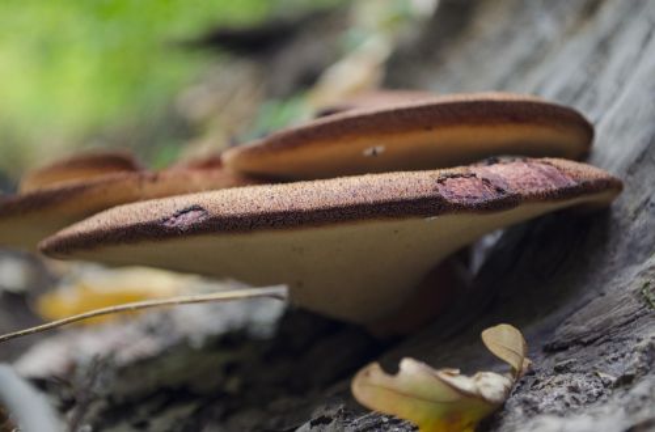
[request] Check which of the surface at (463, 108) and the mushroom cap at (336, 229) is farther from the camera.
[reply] The surface at (463, 108) is deeper.
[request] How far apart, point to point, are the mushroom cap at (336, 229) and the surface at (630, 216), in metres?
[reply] 0.103 metres
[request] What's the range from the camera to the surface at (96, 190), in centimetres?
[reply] Somewhere near 30.1 centimetres.
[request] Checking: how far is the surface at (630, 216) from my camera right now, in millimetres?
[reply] Depth: 302 millimetres.
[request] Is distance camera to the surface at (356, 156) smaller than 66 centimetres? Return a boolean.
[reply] True
